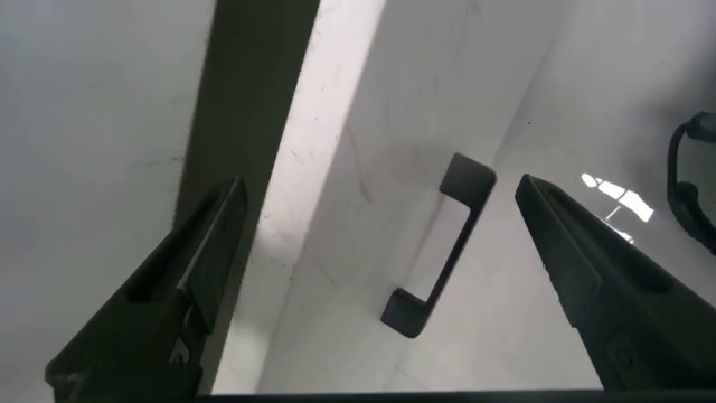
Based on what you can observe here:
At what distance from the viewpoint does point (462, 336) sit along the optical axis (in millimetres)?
271

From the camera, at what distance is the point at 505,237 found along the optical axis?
247mm

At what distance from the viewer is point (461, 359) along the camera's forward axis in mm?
270
